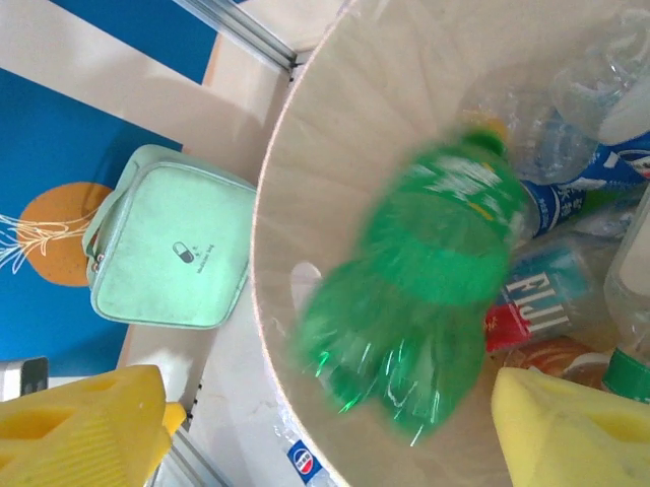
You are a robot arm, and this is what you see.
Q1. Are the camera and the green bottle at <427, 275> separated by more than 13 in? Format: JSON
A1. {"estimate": false}

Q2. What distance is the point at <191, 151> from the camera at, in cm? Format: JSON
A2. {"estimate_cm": 69.6}

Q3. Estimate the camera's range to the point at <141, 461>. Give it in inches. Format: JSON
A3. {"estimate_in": 3.4}

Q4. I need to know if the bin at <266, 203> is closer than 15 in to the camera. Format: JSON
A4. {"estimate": true}

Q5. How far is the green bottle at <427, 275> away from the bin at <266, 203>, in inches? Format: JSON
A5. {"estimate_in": 4.0}

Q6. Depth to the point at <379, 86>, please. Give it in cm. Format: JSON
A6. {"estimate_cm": 23.4}

